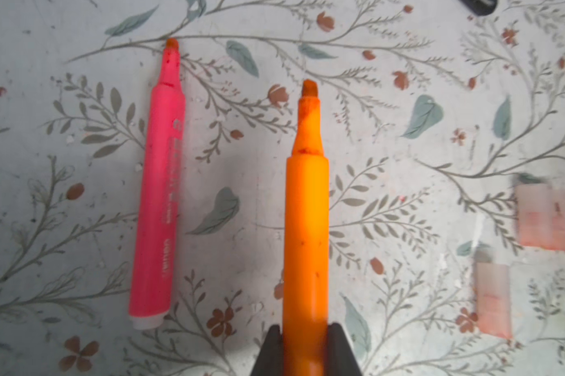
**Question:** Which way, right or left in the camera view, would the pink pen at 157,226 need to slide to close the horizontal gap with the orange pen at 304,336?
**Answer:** right

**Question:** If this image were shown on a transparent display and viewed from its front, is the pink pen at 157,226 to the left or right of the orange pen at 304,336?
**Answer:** left

